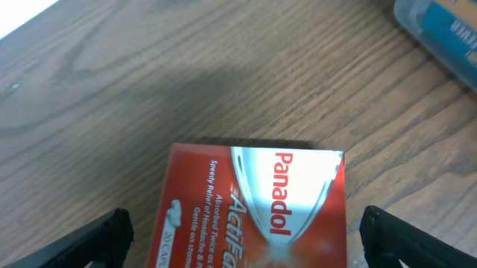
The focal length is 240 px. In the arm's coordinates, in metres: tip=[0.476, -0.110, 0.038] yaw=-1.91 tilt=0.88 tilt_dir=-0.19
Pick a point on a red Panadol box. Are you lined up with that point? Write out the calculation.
Red Panadol box: pixel (252, 205)
Where the gripper would land if it went straight down: (243, 222)
Offset right in the image ≈ 0.004 m
Offset up in the image ≈ 0.008 m
Image right, in the arm's axes = (cos(yaw), sin(yaw)) = (cos(-1.91), sin(-1.91)) = (-0.333, -0.943)
Image up, in the arm's axes = (-sin(yaw), cos(yaw)) = (0.943, -0.333)
Move = offset right · image right + offset up · image up = 0.004 · (-0.333, -0.943) + 0.008 · (0.943, -0.333) = (0.006, -0.006) m
Target = tip + move = (0.476, -0.110) + (0.006, -0.006) = (0.482, -0.116) m
Distance to move = √(0.006² + (-0.006)²) = 0.008 m
Lined up (within 0.02 m)? 0.008 < 0.02, so yes
